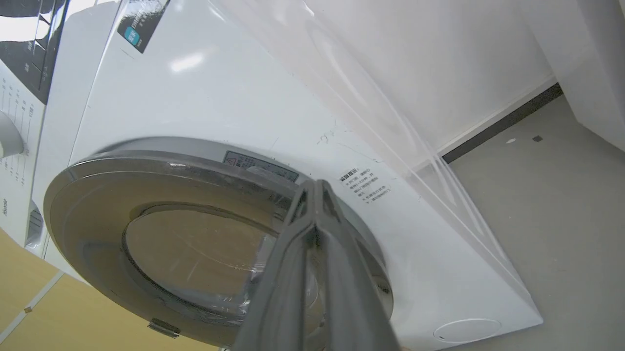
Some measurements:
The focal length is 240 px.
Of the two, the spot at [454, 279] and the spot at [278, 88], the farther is the spot at [454, 279].
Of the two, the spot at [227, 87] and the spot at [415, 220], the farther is the spot at [415, 220].
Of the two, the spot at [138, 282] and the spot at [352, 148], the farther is the spot at [138, 282].
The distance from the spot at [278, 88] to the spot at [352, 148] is 0.081 meters.
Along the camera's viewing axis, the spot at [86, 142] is 0.250 meters out.
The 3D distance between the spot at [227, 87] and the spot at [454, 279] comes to 0.362 meters.
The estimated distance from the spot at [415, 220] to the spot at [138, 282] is 0.465 meters.
